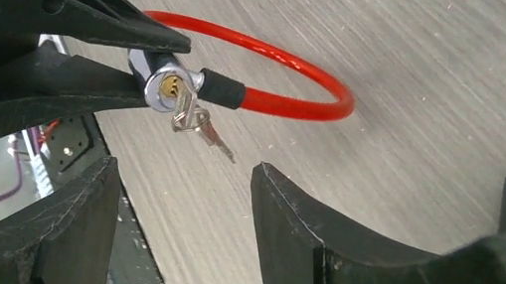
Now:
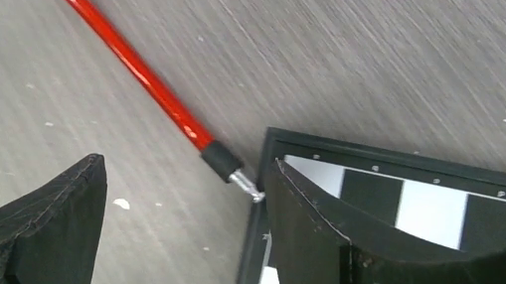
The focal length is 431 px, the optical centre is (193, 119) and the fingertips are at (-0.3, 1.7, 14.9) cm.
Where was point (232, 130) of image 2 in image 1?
[467, 182]
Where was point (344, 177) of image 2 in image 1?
out of view
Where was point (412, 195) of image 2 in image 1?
out of view
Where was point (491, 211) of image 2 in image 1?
out of view
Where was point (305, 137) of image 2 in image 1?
out of view
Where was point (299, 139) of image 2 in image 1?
out of view
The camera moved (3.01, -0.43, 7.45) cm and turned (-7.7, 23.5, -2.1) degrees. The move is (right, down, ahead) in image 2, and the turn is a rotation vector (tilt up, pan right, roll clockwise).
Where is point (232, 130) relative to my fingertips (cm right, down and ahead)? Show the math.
Same point in image 1: (467, 182)
Lens distortion: small, but there's too little parallax to triangulate reliably
Depth by eye ≈ 30.1 cm
Right of the camera = (x - centre x) · depth / focal length = (232 - 193) · 30.1 / 431 = 2.7 cm
Down from the camera = (y - centre y) · depth / focal length = (130 - 119) · 30.1 / 431 = 0.8 cm
From the fingertips = (right, down, depth) - fingertips = (2.7, 0.8, 30.1) - (-0.3, 1.7, 14.9) = (3.0, -0.9, 15.2) cm
Between the fingers? no
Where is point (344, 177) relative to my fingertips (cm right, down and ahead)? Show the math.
Same point in image 1: out of view, so can't triangulate
Depth by eye ≈ 26.5 cm
Right of the camera = (x - centre x) · depth / focal length = (344 - 193) · 26.5 / 431 = 9.3 cm
Down from the camera = (y - centre y) · depth / focal length = (177 - 119) · 26.5 / 431 = 3.6 cm
From the fingertips = (right, down, depth) - fingertips = (9.3, 3.6, 26.5) - (-0.3, 1.7, 14.9) = (9.6, 1.9, 11.6) cm
Between the fingers? no
